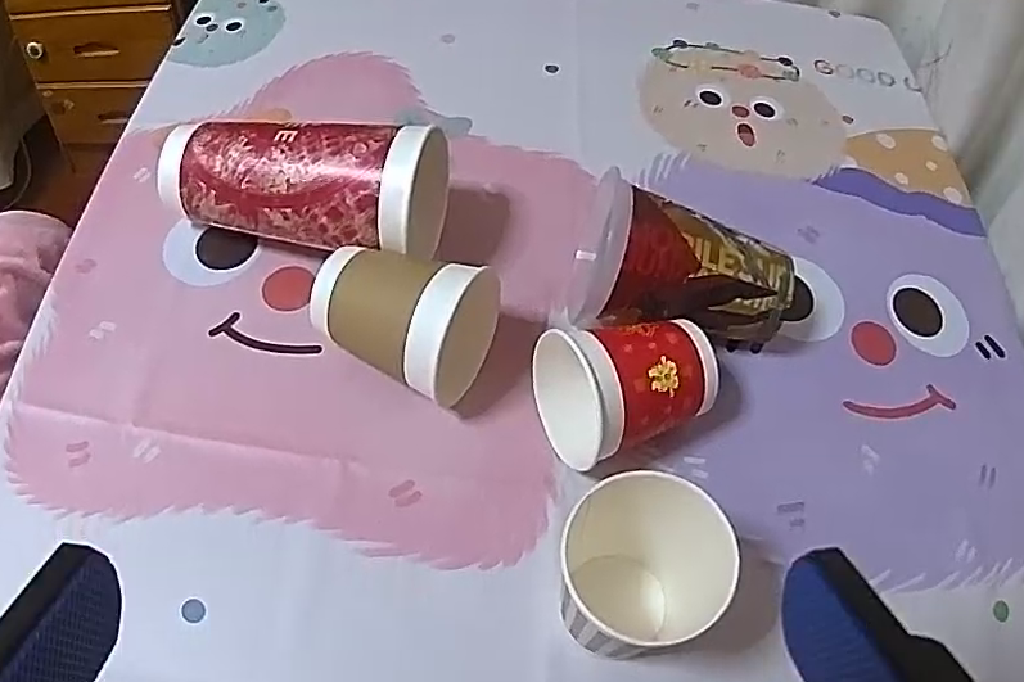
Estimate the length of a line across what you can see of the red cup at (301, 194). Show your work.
Physical size: about 7.5 cm
Edge pixels: (300, 246), (304, 124)
Size in the image = sqrt((304 - 300)^2 + (246 - 124)^2) = 122 px
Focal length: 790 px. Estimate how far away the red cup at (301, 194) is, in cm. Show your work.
Distance = focal length * physical size / size in the image = 790 * 7.5 / 122 = 48.6 cm
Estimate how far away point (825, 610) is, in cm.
9.8
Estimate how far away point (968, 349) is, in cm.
50.0
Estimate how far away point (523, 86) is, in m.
0.649
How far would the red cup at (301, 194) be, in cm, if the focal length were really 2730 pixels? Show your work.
Distance = focal length * physical size / size in the image = 2730 * 7.5 / 122 = 167.8 cm
